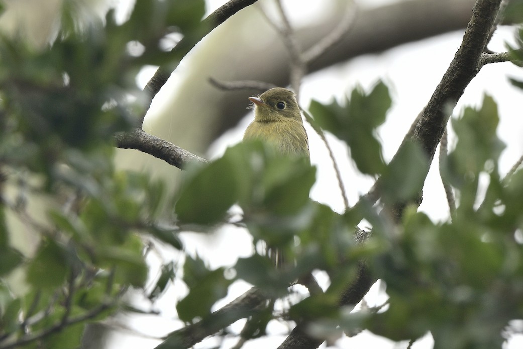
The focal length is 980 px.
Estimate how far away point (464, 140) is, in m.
0.242
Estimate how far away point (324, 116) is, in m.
0.234
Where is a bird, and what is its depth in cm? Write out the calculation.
Pixel: (279, 133)
Opposite edges: (277, 87), (281, 266)
Span in the image = √((281 - 277)² + (266 - 87)²) = 179 px
Actual span ≈ 12.5 cm
Depth = focal length · actual span / span in the image = 980 · 12.5 / 179 = 68.4 cm
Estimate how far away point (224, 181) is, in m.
0.219
